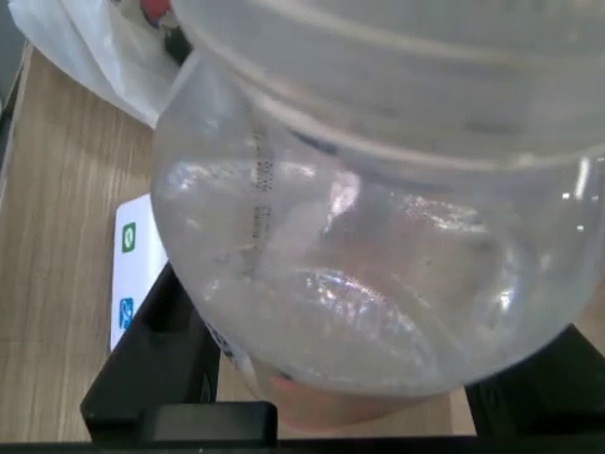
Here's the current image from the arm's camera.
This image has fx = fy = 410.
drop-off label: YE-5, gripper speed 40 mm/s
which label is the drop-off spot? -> YE-5
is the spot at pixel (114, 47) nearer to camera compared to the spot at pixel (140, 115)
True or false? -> true
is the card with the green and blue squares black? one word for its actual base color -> white
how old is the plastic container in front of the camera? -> can't tell from a photo
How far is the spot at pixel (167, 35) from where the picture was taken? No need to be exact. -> 30 centimeters
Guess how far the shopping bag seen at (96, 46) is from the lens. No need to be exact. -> 23 centimeters
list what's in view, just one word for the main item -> bottle
